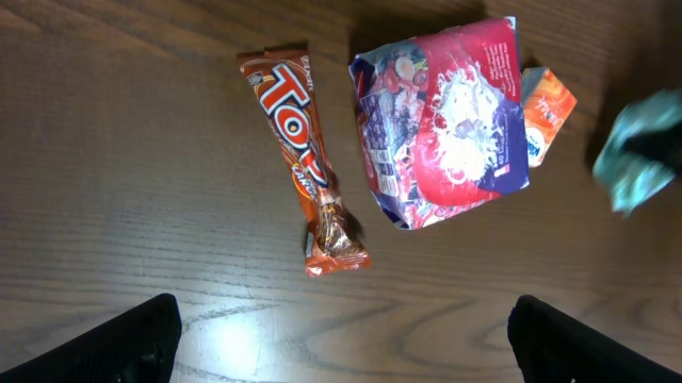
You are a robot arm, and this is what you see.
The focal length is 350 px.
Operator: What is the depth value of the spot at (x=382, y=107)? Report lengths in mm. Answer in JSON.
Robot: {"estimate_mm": 227}
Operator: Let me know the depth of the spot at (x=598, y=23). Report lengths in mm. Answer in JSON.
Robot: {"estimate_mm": 339}
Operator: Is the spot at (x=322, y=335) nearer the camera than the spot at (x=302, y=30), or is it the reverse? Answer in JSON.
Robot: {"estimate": "spot at (x=302, y=30)"}
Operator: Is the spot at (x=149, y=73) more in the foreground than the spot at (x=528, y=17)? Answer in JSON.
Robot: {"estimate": true}
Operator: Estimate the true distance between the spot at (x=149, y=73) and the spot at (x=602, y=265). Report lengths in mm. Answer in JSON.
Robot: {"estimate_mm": 498}
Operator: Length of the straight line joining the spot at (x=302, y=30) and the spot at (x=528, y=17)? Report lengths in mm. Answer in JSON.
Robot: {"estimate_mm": 211}
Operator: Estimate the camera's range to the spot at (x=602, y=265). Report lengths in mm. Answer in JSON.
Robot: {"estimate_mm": 405}
